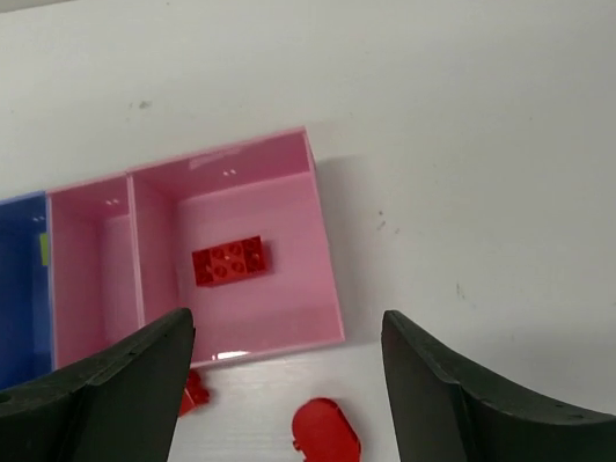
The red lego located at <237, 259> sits 15 in from the camera.
